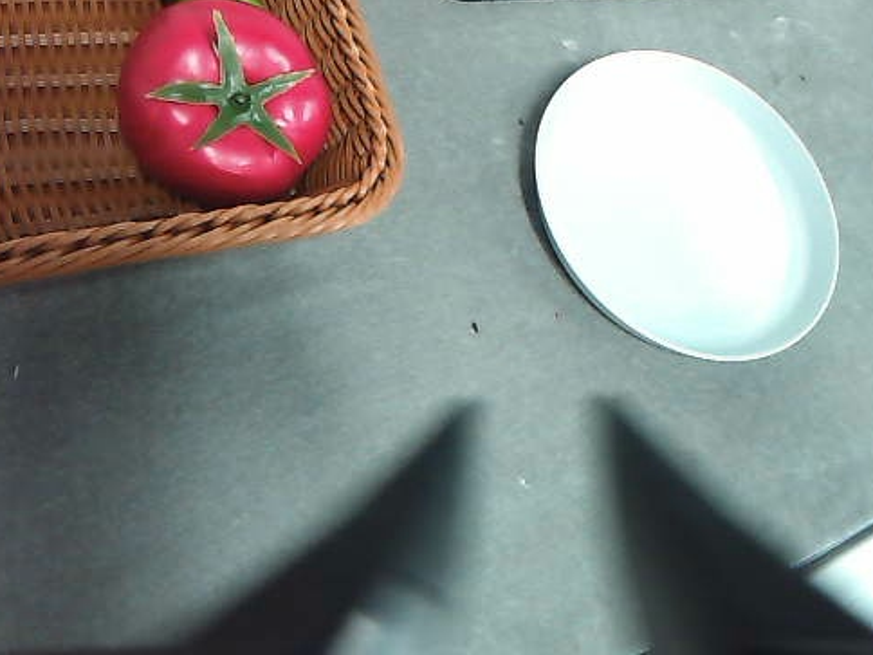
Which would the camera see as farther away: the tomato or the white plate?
white plate
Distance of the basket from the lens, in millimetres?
353
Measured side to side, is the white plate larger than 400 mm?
no
